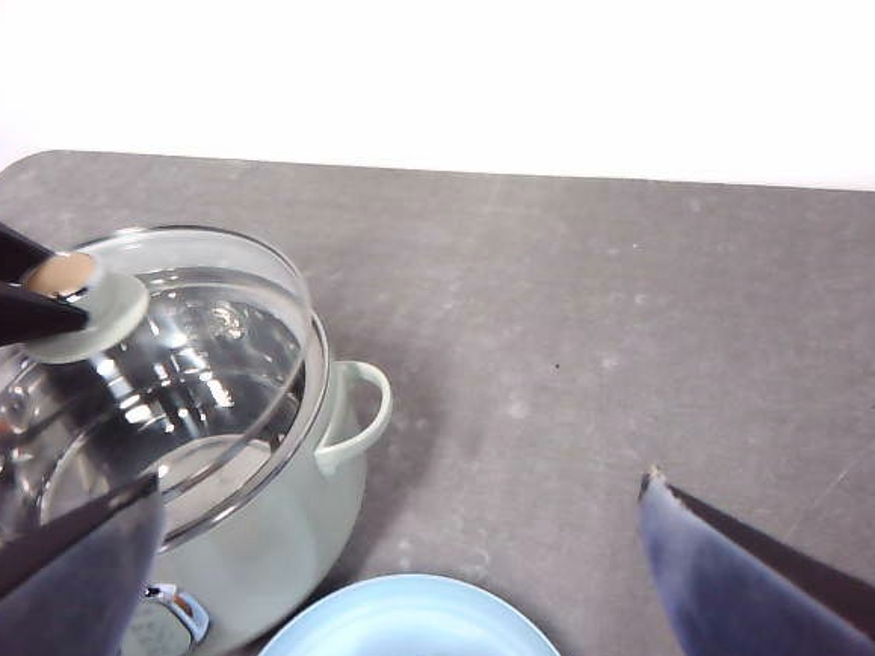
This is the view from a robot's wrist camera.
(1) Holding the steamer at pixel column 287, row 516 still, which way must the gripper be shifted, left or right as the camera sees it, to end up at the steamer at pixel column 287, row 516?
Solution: left
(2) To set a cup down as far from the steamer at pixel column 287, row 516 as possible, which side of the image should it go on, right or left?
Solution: right
